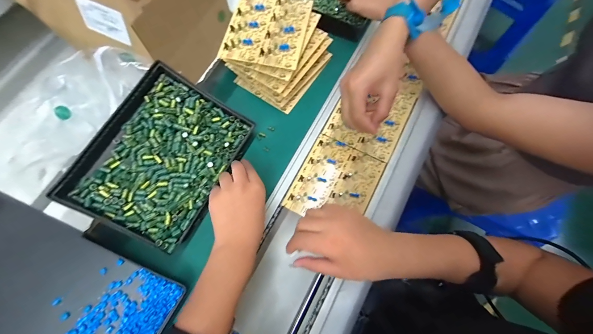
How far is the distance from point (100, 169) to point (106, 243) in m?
0.10

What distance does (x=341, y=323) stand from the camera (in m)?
0.34

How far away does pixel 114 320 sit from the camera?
1.091ft

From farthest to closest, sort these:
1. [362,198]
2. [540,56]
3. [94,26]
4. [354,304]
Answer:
[540,56] > [94,26] > [362,198] > [354,304]

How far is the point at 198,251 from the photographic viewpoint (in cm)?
37.2

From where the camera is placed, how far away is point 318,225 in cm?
28.3

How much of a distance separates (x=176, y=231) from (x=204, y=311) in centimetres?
14.3

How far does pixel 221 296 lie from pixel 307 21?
0.40 meters

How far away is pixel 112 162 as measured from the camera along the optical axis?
351 millimetres

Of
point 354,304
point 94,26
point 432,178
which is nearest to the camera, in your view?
point 354,304

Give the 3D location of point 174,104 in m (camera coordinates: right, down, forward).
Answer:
(-0.183, -0.093, 0.378)

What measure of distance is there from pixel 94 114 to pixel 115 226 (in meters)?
0.32

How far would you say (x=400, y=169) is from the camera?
0.40 metres

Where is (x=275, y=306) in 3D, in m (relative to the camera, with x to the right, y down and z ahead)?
(-0.038, 0.252, 0.458)

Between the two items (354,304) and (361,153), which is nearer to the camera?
(354,304)

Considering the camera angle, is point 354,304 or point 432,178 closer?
point 354,304

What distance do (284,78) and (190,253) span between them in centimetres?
29.3

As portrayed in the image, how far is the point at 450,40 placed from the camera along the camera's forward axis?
1.652 ft

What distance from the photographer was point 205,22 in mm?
539

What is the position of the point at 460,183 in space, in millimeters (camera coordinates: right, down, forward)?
(360, 36, 554)

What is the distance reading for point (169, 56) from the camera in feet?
1.69

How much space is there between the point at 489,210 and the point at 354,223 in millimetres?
426

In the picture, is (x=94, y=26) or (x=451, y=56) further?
(x=94, y=26)
